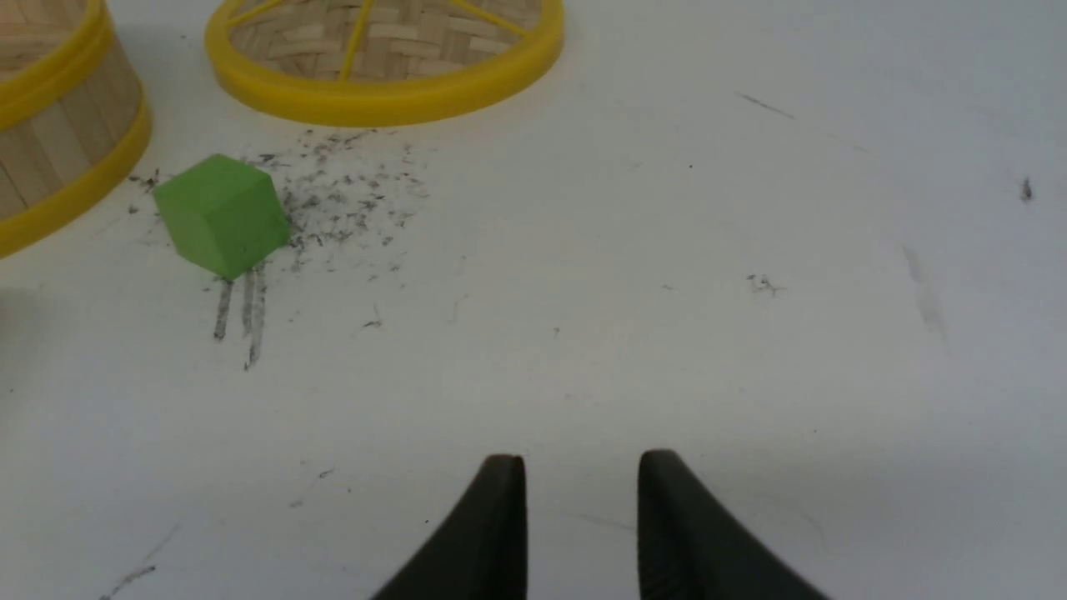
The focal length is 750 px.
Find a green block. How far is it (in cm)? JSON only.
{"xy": [221, 212], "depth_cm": 27.7}
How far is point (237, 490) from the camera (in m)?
0.22
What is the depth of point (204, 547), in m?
0.21
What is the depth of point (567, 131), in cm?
36.1
